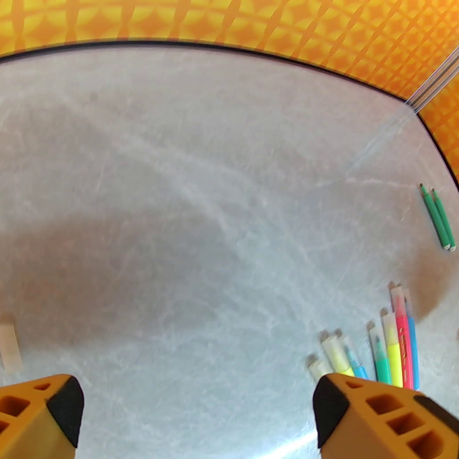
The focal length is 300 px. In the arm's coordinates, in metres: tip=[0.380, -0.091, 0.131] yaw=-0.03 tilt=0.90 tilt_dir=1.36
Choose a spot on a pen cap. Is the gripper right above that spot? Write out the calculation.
Pen cap: at (332, 346)
Spot straight below the gripper: (138, 371)
Offset right in the picture ≈ 0.170 m
Offset up in the picture ≈ 0.010 m
Picture right, in the arm's axes = (cos(yaw), sin(yaw)) = (cos(-0.03), sin(-0.03)) = (1.000, -0.030)
Picture up, in the arm's axes = (-sin(yaw), cos(yaw)) = (0.030, 1.000)
Move = offset right × picture right + offset up × picture up = 0.170 × (1.000, -0.030) + 0.010 × (0.030, 1.000) = (0.170, 0.005) m
Target = tip + move = (0.380, -0.091) + (0.170, 0.005) = (0.550, -0.086) m
Distance to move = √(0.170² + 0.005²) = 0.170 m
Lined up (within 0.02 m)? 0.170 ≥ 0.02, so no
